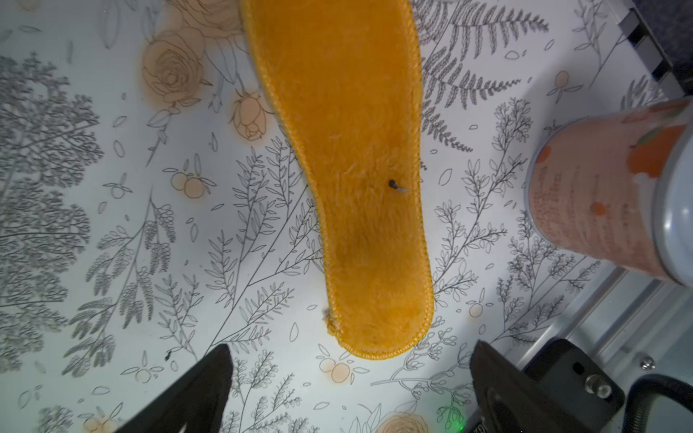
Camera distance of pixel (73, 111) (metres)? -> Estimated at 0.114 m.
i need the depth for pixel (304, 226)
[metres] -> 0.134 m from the camera.
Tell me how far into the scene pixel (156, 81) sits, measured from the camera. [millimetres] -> Pixel (156, 81) sits about 115 mm away.
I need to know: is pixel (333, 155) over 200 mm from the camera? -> No
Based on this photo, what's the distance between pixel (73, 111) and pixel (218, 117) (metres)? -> That's roughly 0.065 m.
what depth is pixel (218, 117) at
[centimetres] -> Approximately 12.0 cm.
